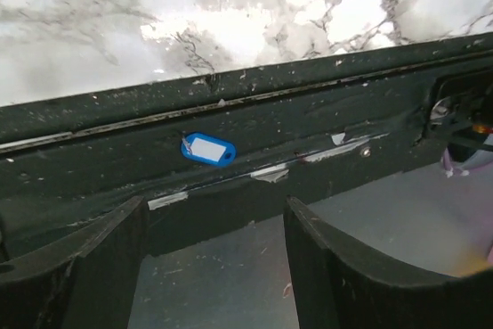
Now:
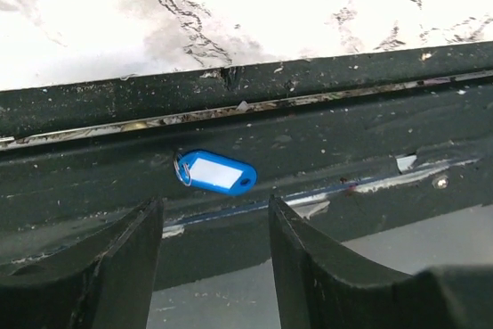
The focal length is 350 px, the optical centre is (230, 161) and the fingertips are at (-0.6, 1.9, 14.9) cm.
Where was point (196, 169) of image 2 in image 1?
[195, 146]
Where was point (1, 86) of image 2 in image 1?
[74, 92]
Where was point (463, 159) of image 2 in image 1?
[378, 133]
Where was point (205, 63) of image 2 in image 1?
[198, 71]
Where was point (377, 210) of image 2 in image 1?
[325, 177]
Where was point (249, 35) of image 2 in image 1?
[224, 52]
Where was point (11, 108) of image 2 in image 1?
[71, 110]
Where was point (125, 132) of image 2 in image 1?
[145, 123]
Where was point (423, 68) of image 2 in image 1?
[337, 71]
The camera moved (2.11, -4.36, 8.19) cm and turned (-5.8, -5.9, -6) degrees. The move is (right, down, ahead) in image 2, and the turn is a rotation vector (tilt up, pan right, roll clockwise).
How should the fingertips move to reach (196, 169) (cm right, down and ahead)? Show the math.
Same point in image 1: (195, 146)
Lens distortion: small
With the camera's turn undone = (195, 146) rotated by (5.8, 5.9, 6) degrees = (235, 109)
Disparity in y = 109 - 169 = -60 px
Pixels from centre = 109 - 161 = -52 px
Depth = (focal length · move down - pixels from centre · move ahead) / disparity = (350 · (-4.36) - (-52) · 8.19) / (-60) = (-1526 - (-425.88)) / (-60) = -1100.12 / (-60) = 18.3 cm
Right of the camera = (x - centre x) · depth / focal length = (196 - 230) · 18.3 / 350 = -1.8 cm
Down from the camera = (y - centre y) · depth / focal length = (169 - 161) · 18.3 / 350 = 0.4 cm
From the fingertips = (right, down, depth) - fingertips = (-1.8, 0.4, 18.3) - (-0.6, 1.9, 14.9) = (-1.2, -1.5, 3.4) cm
Would closing now pinch that exact spot? no
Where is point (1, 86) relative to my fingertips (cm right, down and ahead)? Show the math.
Same point in image 1: (74, 92)
Lens distortion: small
With the camera's turn undone = (74, 92) rotated by (5.8, 5.9, 6) degrees = (122, 44)
Disparity in x = 122 - 1 = 121 px
Pixels from centre = 122 - 230 = -108 px
Depth = (focal length · move right - pixels from centre · move ahead) / disparity = (350 · 2.11 - (-108) · 8.19) / 121 = (738.5 - (-884.52)) / 121 = 1623.02 / 121 = 13.4 cm
Right of the camera = (x - centre x) · depth / focal length = (1 - 230) · 13.4 / 350 = -8.8 cm
Down from the camera = (y - centre y) · depth / focal length = (86 - 161) · 13.4 / 350 = -2.9 cm
From the fingertips = (right, down, depth) - fingertips = (-8.8, -2.9, 13.4) - (-0.6, 1.9, 14.9) = (-8.2, -4.8, -1.5) cm
Would closing now pinch that exact spot? no
